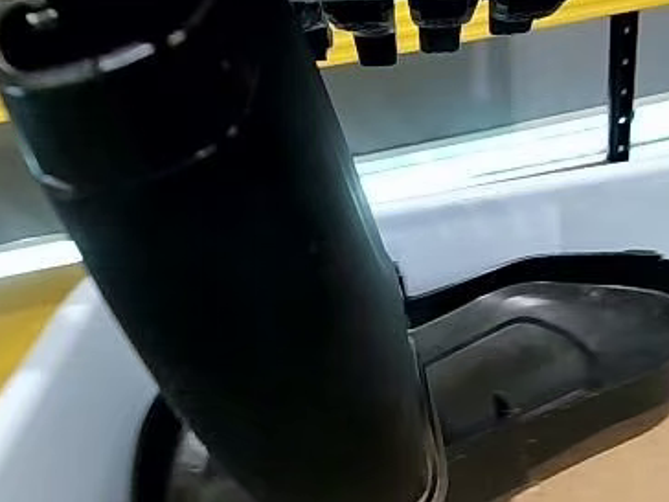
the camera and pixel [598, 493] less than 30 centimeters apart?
Yes.

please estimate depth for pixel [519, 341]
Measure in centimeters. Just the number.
26.0

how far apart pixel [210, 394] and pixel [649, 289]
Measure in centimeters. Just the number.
25.4

